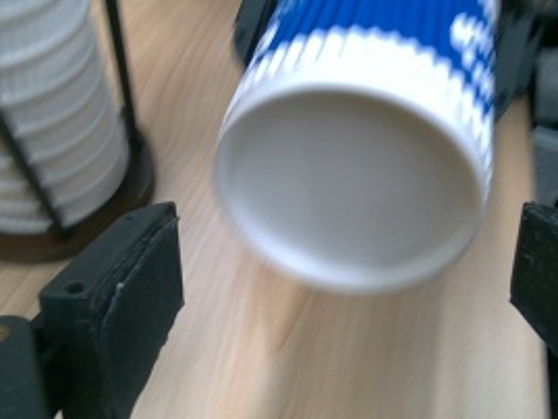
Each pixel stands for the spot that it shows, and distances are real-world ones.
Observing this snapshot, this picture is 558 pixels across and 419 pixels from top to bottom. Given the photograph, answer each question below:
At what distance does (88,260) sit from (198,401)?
13.7 cm

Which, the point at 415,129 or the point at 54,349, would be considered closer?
the point at 54,349

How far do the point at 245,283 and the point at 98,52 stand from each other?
121 millimetres

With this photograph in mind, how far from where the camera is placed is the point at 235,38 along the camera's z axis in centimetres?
15.3

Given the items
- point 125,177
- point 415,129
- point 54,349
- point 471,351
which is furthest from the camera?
point 125,177

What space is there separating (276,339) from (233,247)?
0.173 feet

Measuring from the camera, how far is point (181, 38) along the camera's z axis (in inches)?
13.11

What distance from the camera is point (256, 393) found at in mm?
194

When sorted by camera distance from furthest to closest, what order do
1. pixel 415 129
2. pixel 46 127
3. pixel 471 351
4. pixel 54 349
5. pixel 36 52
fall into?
pixel 471 351, pixel 46 127, pixel 36 52, pixel 415 129, pixel 54 349

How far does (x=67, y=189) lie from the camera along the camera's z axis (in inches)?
7.96

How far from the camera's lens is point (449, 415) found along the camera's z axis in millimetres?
195

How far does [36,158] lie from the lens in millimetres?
179

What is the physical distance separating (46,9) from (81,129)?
0.05m

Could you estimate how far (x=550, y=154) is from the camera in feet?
3.93

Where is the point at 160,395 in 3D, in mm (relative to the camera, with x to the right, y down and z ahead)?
(-49, 77, 190)

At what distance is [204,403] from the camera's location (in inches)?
7.47

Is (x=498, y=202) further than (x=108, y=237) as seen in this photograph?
Yes

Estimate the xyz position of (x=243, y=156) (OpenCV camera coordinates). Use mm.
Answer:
(-8, -12, 102)

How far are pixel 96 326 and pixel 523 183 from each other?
287 mm

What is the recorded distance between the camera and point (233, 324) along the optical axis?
211 mm

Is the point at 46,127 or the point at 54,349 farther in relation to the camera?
the point at 46,127

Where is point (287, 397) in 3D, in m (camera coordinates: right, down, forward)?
(0.004, 0.081, 0.194)

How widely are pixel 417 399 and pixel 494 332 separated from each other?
0.182 ft
